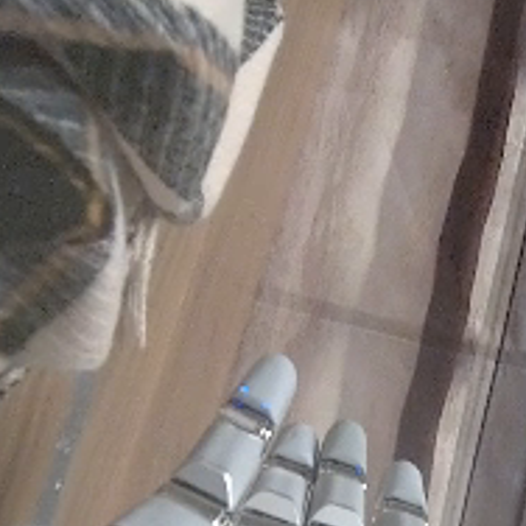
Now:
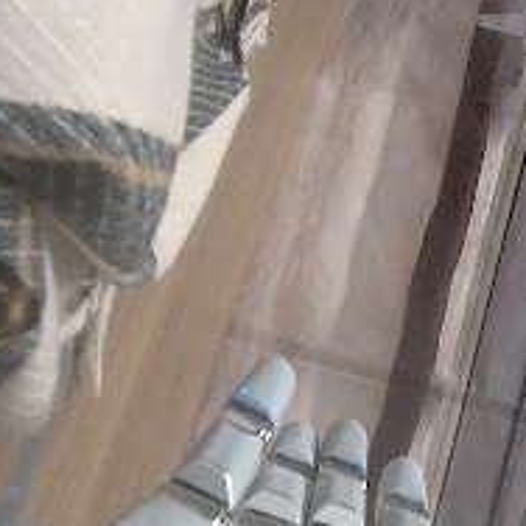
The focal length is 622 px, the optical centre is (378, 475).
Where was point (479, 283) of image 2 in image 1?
[511, 234]
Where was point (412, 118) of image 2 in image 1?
[438, 65]
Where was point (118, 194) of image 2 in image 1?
[188, 94]
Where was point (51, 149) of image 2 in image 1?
[126, 34]
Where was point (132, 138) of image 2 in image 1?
[203, 29]
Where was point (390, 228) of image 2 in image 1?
[418, 180]
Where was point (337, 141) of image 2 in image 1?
[361, 93]
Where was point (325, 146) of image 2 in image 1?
[349, 99]
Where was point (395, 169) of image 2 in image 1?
[422, 119]
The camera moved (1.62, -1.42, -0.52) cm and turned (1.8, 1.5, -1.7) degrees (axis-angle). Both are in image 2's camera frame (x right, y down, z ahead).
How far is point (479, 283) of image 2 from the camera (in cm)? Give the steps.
Same point in image 1: (511, 234)
Lens distortion: small, but non-square pixels can throw off triangulation
Depth: about 53.9 cm
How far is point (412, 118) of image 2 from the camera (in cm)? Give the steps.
Same point in image 1: (438, 65)
Lens distortion: small, but non-square pixels can throw off triangulation
Depth: about 55.1 cm
